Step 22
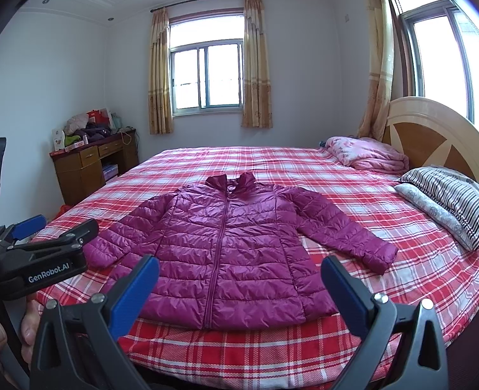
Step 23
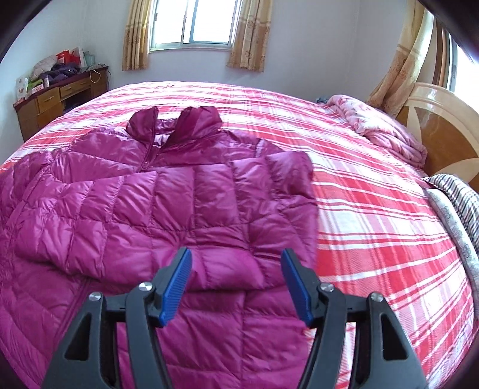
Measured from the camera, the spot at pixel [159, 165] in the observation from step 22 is 1178 mm away.
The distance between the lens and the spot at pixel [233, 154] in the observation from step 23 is 250 mm.
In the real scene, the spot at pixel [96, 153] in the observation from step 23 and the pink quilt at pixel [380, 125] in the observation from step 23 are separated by 973 mm, point to point.
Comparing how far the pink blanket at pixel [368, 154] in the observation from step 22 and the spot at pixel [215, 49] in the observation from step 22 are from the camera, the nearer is the pink blanket at pixel [368, 154] in the observation from step 22.
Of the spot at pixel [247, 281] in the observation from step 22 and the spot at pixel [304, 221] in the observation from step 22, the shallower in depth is the spot at pixel [247, 281] in the observation from step 22.
